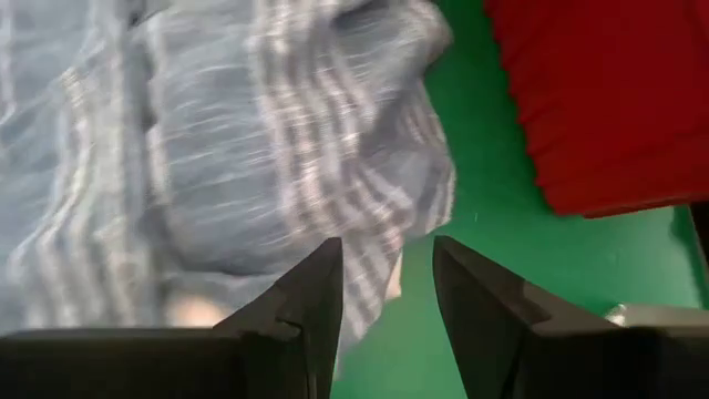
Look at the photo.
**Question:** dist the surface at (173, 28) to the surface at (102, 302)?
A: 0.18 metres
B: 0.26 metres
C: 0.37 metres
**Answer:** A

**Question:** depth from camera for the surface at (291, 345)
A: 0.03 metres
B: 0.01 metres
C: 0.06 metres
**Answer:** C

**Question:** Work out which of the surface at (102, 302) and the surface at (504, 254) is closer to the camera.
A: the surface at (102, 302)
B: the surface at (504, 254)
**Answer:** A

**Question:** Measure the straight-line distance from the surface at (504, 254) to the surface at (507, 235). No need to be exact.
**Answer:** 0.02 metres

**Question:** The surface at (507, 235) is how far from the camera?
A: 0.35 metres
B: 1.05 metres
C: 0.60 metres
**Answer:** A

**Question:** How far would I have to move to get from the surface at (573, 90) to the surface at (291, 345) in a straight line?
A: 0.51 metres
B: 0.31 metres
**Answer:** B

**Question:** Pick the farther one: the surface at (573, 90) or the surface at (173, 28).
A: the surface at (173, 28)
B: the surface at (573, 90)
**Answer:** B

